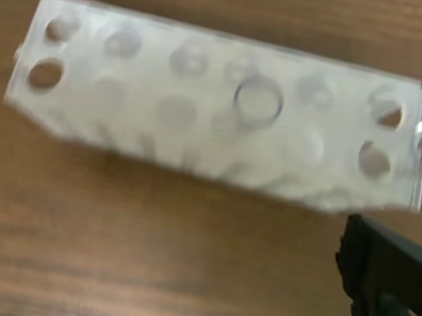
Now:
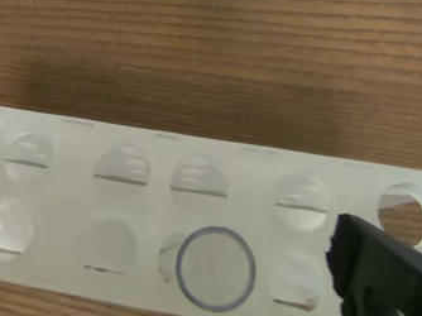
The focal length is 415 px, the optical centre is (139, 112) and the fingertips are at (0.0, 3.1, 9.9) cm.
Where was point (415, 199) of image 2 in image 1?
[397, 103]
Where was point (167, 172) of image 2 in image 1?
[221, 65]
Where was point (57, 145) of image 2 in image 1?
[144, 39]
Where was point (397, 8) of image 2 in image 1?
out of view
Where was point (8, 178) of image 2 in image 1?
[108, 59]
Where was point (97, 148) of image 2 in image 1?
[172, 45]
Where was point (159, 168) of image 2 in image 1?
[215, 61]
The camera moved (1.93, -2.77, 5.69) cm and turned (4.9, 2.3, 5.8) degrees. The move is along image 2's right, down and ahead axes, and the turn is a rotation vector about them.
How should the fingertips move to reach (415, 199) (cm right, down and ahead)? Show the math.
Match in image 1: (397, 103)
Lens distortion: small
Without the rotation = (397, 103) rotated by (-4.9, -2.3, -5.8) degrees = (374, 114)
Disparity in y = 114 − 199 = -85 px
Pixels from centre = 114 − 112 = 2 px
Depth = (focal length × move down − pixels from centre × move ahead) ÷ disparity = (415 × (-2.77) − 2 × 5.69) ÷ (-85) = (-1149.55 − 11.38) ÷ (-85) = -1160.93 ÷ (-85) = 13.7 cm
Right of the camera = (x − centre x) × depth ÷ focal length = (415 − 139) × 13.7 ÷ 415 = 9.1 cm
Down from the camera = (y − centre y) × depth ÷ focal length = (199 − 112) × 13.7 ÷ 415 = 2.9 cm
Offset = (right, down, depth) − fingertips = (9.1, 2.9, 13.7) − (0.0, 3.1, 9.9) = (9.1, -0.2, 3.8) cm
Between the fingers? no
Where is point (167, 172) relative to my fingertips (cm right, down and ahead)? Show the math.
Match in image 1: (221, 65)
Lens distortion: small
Without the rotation = (221, 65) rotated by (-4.9, -2.3, -5.8) degrees = (200, 94)
Disparity in y = 94 − 172 = -78 px
Pixels from centre = 94 − 112 = -18 px
Depth = (focal length × move down − pixels from centre × move ahead) ÷ disparity = (415 × (-2.77) − (-18) × 5.69) ÷ (-78) = (-1149.55 − (-102.42)) ÷ (-78) = -1047.13 ÷ (-78) = 13.4 cm
Right of the camera = (x − centre x) × depth ÷ focal length = (167 − 139) × 13.4 ÷ 415 = 0.9 cm
Down from the camera = (y − centre y) × depth ÷ focal length = (172 − 112) × 13.4 ÷ 415 = 1.9 cm
Offset = (right, down, depth) − fingertips = (0.9, 1.9, 13.4) − (0.0, 3.1, 9.9) = (0.9, -1.2, 3.5) cm
Between the fingers? no
